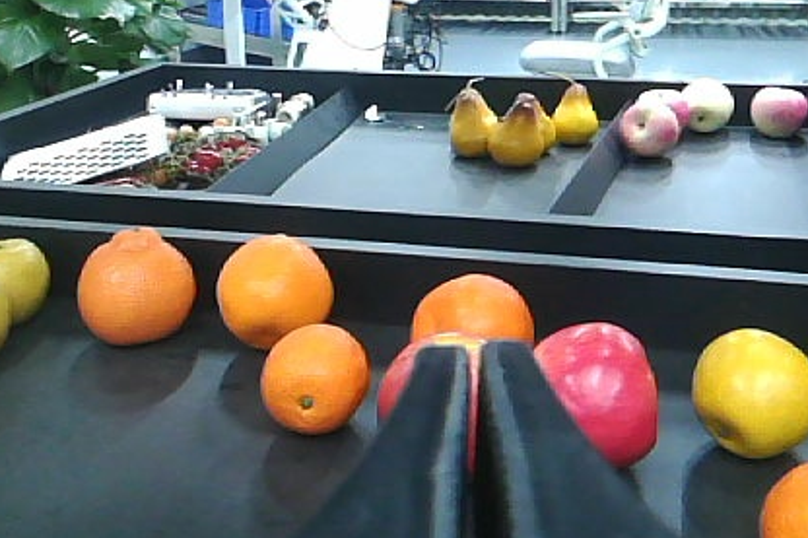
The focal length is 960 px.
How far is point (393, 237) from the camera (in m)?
0.93
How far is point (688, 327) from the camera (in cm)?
78.7
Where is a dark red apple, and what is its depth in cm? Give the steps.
Position in the image: (595, 364)
Edge pixels: (570, 326), (652, 449)
Size in the image = sqrt((652 - 570)**2 + (449 - 326)**2) = 148 px
Real size ~ 8.9 cm
Distance from the camera = focal length * real size / size in the image = 960 * 8.9 / 148 = 57.7 cm
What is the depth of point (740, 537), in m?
0.56
